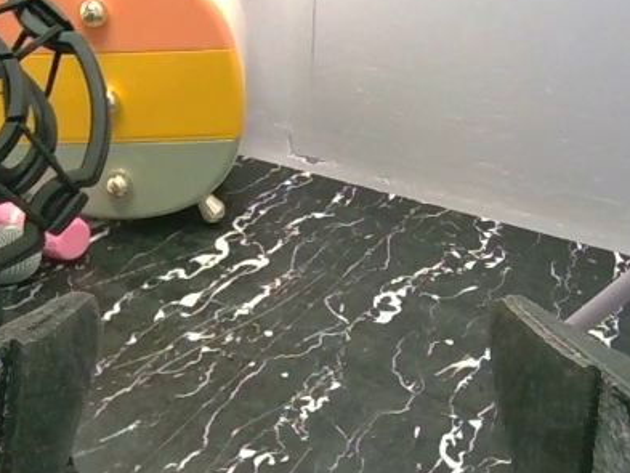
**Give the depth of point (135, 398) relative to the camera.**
48 cm

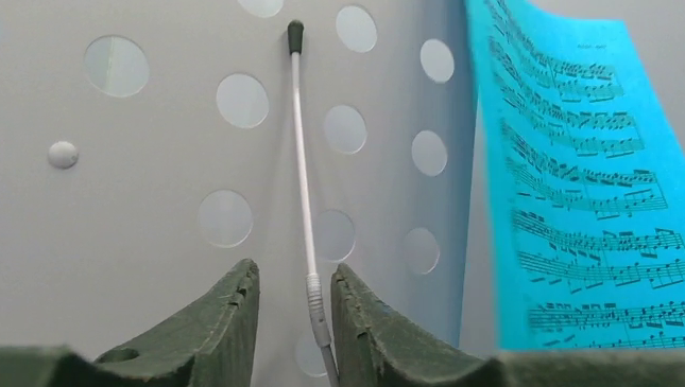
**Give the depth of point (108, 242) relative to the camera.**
14 cm

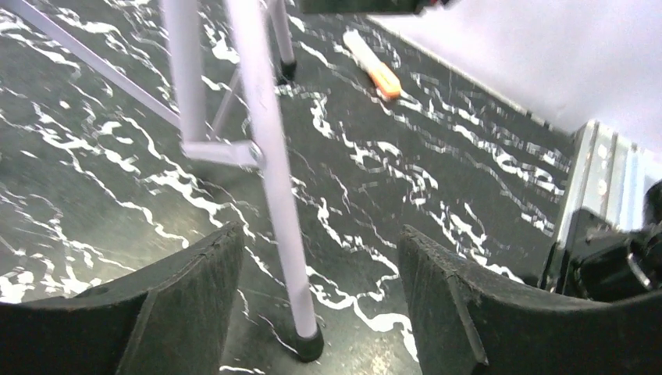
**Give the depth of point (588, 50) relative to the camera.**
44 cm

